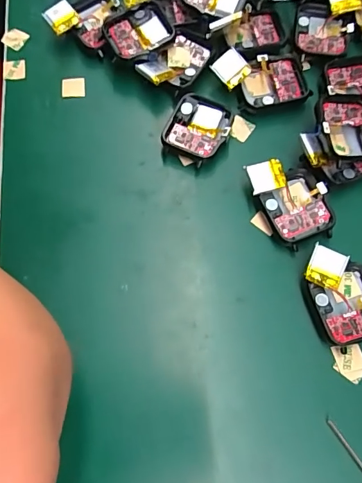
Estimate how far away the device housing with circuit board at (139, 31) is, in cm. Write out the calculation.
Endpoints: (108, 45), (168, 20)
Real span: about 4.3 cm
Span in the image = sqrt((168 - 108)^2 + (45 - 20)^2) = 65 px
Focal length: about 410 px
Depth = focal length * real span / span in the image = 410 * 4.3 / 65 = 27.1 cm
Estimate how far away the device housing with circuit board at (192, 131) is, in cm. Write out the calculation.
Endpoints: (211, 100), (179, 155)
Real span: about 4.1 cm
Span in the image = sqrt((211 - 179)^2 + (155 - 100)^2) = 64 px
Depth = focal length * real span / span in the image = 410 * 4.1 / 64 = 26.3 cm
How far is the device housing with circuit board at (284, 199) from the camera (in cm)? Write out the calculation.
Endpoints: (271, 159), (297, 250)
Real span: about 5.7 cm
Span in the image = sqrt((297 - 271)^2 + (250 - 159)^2) = 95 px
Depth = focal length * real span / span in the image = 410 * 5.7 / 95 = 24.6 cm
